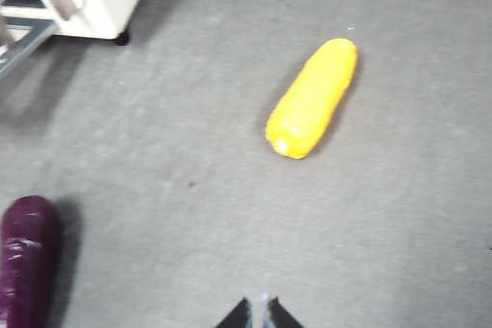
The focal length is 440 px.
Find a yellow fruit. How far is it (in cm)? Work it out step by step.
Pixel: (300, 117)
Edges: (293, 82), (334, 109)
Size in pixels = sqrt((334 - 293)^2 + (109 - 82)^2) = 49 px
True size: about 4.1 cm
Distance from the camera = focal length * true size / size in pixels = 440 * 4.1 / 49 = 36.8 cm
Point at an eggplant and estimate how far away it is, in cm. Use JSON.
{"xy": [31, 227], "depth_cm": 33.4}
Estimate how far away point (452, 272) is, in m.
0.32
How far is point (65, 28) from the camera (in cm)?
43.3
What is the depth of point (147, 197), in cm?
38.2
